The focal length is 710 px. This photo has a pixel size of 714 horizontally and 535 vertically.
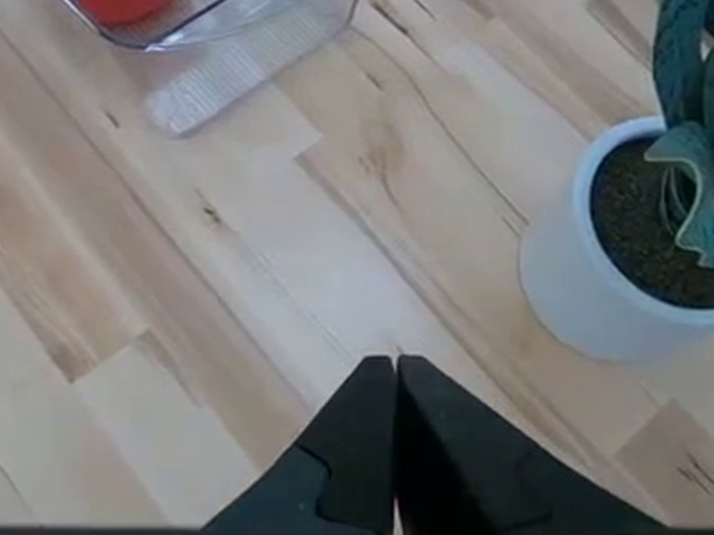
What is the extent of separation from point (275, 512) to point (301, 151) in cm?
32.9

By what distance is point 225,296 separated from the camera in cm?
34.6

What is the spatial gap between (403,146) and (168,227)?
0.133 meters

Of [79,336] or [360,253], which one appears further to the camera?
[360,253]

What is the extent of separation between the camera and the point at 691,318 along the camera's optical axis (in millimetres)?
287

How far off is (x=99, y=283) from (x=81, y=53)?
136 mm

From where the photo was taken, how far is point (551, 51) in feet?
1.364

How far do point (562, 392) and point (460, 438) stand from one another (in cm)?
28.9

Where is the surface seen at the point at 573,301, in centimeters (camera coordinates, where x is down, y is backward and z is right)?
(1.5, -31.9, 9.7)

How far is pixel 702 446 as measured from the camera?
0.345 meters

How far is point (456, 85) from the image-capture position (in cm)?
40.1

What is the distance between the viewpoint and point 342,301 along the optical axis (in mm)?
351

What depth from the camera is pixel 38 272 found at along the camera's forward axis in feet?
1.113

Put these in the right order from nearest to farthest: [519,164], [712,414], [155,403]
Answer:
[155,403], [712,414], [519,164]

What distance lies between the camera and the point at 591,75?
41.3 cm

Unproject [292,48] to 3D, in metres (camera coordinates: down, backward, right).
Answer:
(-0.124, -0.398, -0.037)

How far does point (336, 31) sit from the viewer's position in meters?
0.405

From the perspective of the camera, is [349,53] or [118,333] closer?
[118,333]

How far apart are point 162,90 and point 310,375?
0.577 feet

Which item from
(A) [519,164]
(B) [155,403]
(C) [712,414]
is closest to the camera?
(B) [155,403]

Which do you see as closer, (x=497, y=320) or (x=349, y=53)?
(x=497, y=320)

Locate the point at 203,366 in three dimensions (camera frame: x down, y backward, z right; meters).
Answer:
(0.047, -0.333, -0.074)

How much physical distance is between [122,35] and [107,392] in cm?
19.8
